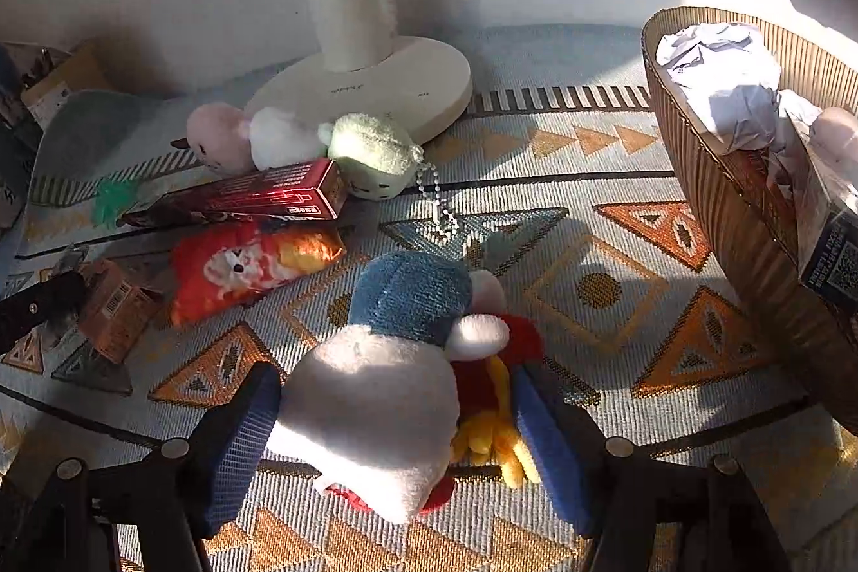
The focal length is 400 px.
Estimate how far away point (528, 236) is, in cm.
16.1
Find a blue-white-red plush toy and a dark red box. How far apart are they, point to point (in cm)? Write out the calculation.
Blue-white-red plush toy: at (368, 402), depth ≈ 9.5 cm
Dark red box: at (304, 190), depth ≈ 14.2 cm
Offset in the image plane ≈ 6.7 cm
Depth offset = 14.2 - 9.5 = 4.7 cm
Straight-line distance = sqrt(offset in the image plane^2 + depth offset^2) = sqrt(6.7^2 + 4.7^2) = 8.2 cm
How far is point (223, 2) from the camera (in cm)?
27.1
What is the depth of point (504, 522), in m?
0.10
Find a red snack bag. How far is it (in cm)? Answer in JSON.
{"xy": [232, 262], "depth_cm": 15.6}
